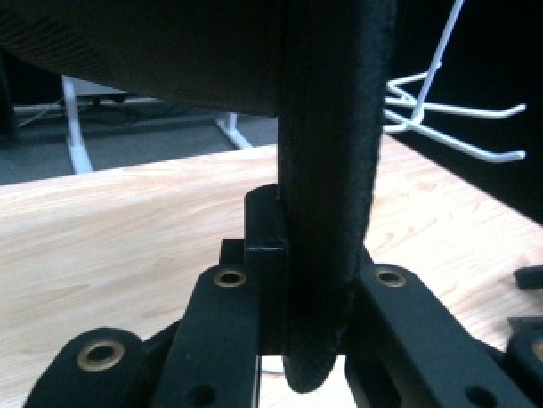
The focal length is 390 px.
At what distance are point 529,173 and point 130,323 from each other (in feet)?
3.429

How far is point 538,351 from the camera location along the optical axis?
0.058m

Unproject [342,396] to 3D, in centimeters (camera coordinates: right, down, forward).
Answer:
(5.4, 14.7, 29.7)

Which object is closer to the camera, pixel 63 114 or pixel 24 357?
pixel 24 357

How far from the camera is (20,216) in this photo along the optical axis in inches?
15.75

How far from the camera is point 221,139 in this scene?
1902mm

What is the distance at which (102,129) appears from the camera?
5.960ft

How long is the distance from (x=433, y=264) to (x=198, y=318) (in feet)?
1.420

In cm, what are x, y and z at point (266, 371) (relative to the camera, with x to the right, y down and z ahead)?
(-0.4, 13.0, 29.9)

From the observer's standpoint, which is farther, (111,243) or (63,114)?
(63,114)

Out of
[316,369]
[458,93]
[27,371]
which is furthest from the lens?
[458,93]

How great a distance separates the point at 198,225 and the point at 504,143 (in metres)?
0.937

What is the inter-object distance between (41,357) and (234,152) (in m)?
0.383

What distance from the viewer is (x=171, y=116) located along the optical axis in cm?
204.3

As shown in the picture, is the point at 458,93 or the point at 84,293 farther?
the point at 458,93

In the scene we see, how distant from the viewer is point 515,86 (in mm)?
1016

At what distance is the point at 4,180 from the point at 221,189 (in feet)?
4.271

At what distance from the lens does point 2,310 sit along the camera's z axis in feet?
1.001

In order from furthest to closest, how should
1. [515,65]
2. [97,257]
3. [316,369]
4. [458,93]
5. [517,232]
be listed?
[458,93], [515,65], [517,232], [97,257], [316,369]

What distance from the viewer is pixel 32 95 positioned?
182.7 cm

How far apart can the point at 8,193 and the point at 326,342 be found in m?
0.474

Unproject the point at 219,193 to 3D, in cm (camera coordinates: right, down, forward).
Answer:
(-6.7, -1.4, 49.3)

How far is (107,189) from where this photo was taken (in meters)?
0.464
